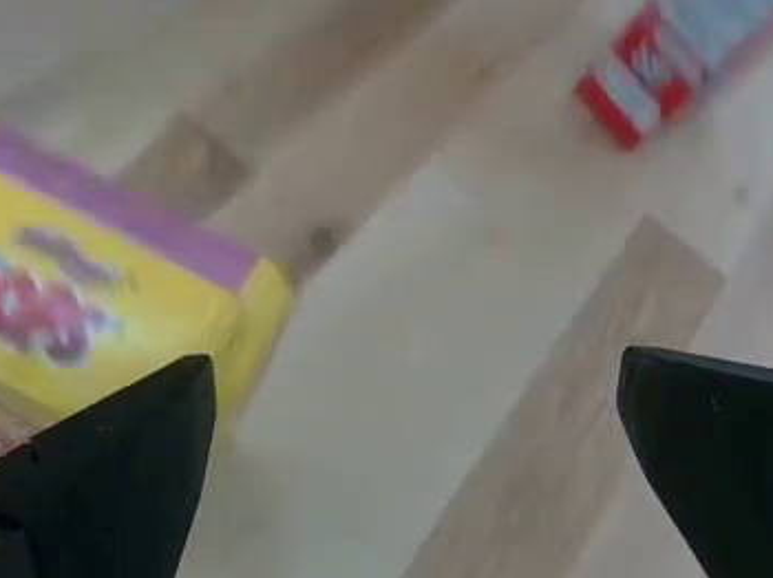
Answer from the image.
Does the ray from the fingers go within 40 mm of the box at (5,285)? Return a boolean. false
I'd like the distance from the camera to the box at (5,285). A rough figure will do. 108 mm
